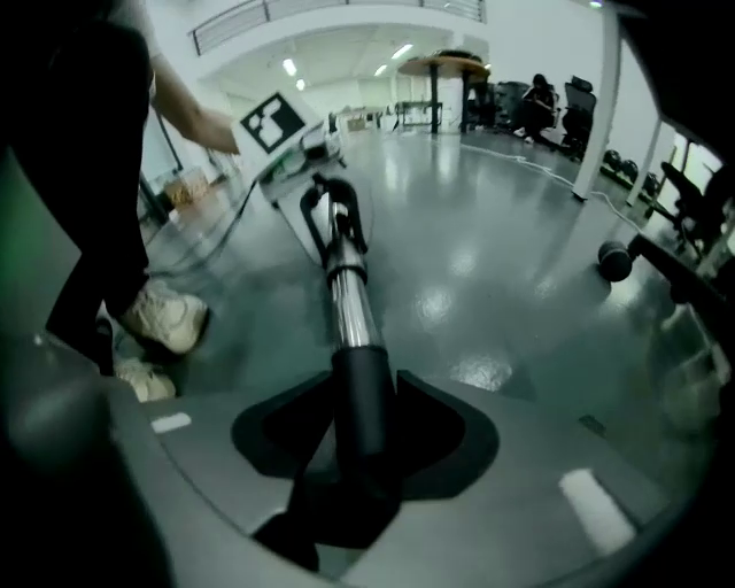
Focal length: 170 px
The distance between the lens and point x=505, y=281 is 8 inches.
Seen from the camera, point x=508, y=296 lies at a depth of 8 inches.
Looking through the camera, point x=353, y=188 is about 8 inches away.
